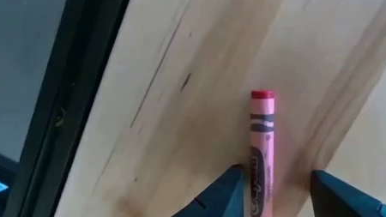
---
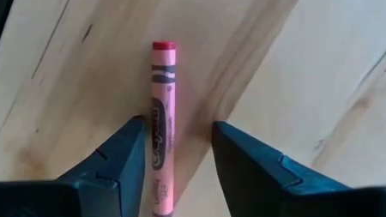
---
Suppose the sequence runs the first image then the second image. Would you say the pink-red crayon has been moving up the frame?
Yes.
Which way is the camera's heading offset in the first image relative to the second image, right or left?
Left.
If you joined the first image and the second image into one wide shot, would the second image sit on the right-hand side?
Yes.
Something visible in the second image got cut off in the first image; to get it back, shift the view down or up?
Down.
